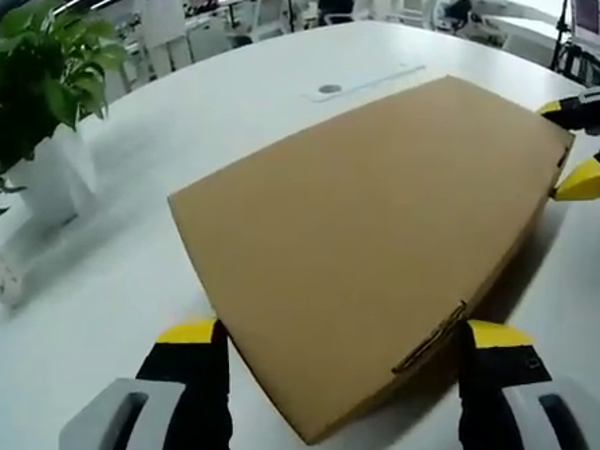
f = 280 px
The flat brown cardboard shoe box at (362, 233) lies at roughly 12.6 cm from the camera.
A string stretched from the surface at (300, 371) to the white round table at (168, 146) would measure 41.2 cm.
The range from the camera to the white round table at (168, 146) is 40.2 cm.
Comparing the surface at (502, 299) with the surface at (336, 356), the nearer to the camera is the surface at (336, 356).
